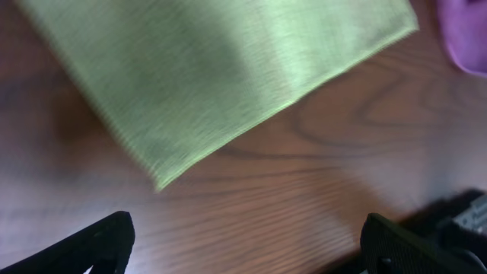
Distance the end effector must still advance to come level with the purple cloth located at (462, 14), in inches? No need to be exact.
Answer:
12 inches
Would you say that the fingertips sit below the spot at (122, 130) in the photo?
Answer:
yes
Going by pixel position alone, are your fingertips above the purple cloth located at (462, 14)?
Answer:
no
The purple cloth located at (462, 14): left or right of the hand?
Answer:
right
